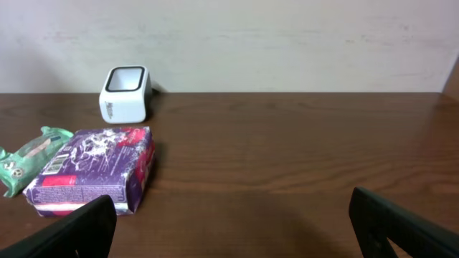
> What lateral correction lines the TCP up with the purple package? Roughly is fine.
16 cm left
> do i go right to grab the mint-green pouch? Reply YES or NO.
NO
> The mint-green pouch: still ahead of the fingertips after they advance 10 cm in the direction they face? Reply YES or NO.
YES
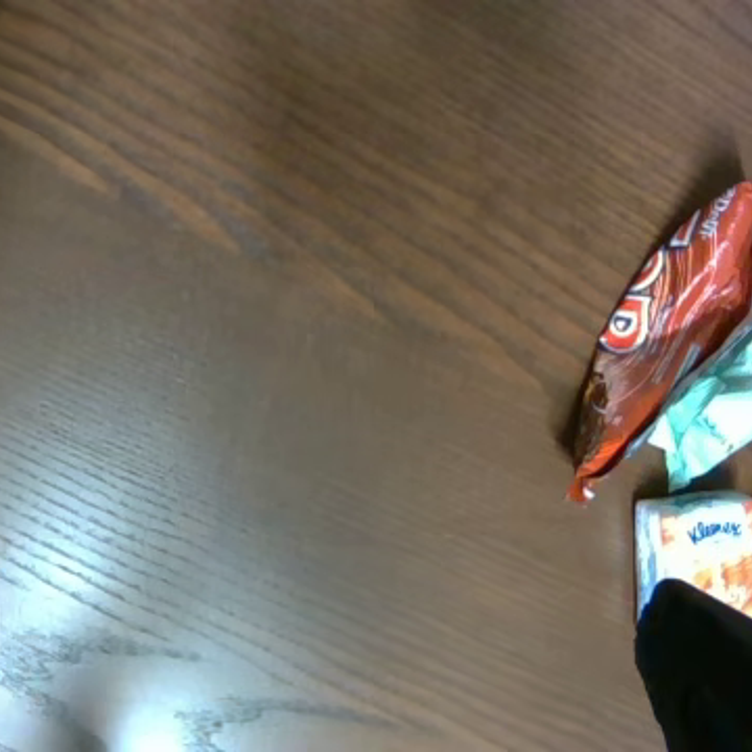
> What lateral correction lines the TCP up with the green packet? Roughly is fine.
19 cm right
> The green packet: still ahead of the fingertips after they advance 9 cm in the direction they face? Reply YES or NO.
YES
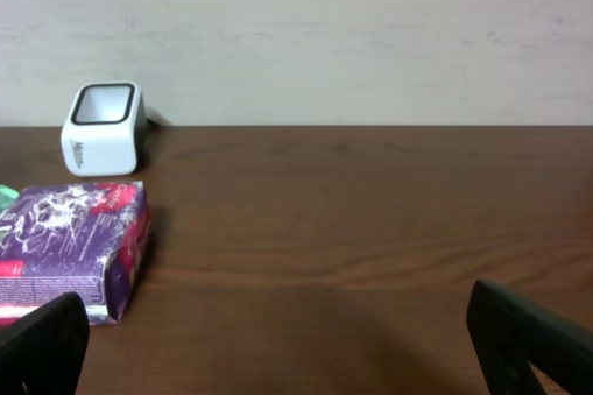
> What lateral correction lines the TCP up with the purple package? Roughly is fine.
16 cm left
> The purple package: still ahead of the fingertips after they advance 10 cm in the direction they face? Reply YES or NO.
YES
